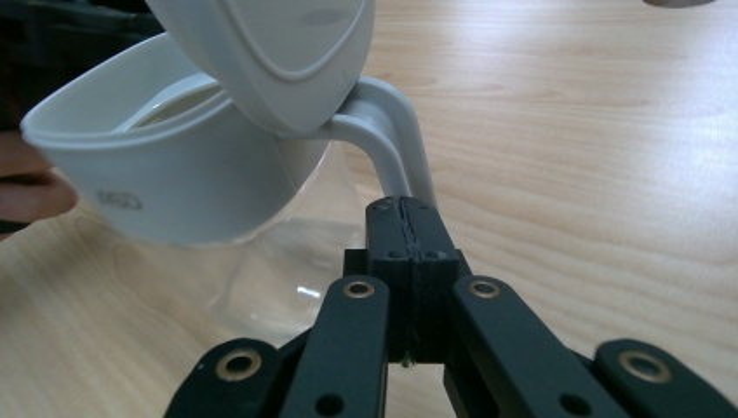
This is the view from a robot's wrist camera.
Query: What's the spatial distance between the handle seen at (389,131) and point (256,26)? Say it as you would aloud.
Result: Four centimetres.
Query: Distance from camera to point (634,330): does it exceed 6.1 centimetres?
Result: Yes.
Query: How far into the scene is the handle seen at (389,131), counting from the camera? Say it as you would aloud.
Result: Eleven centimetres.
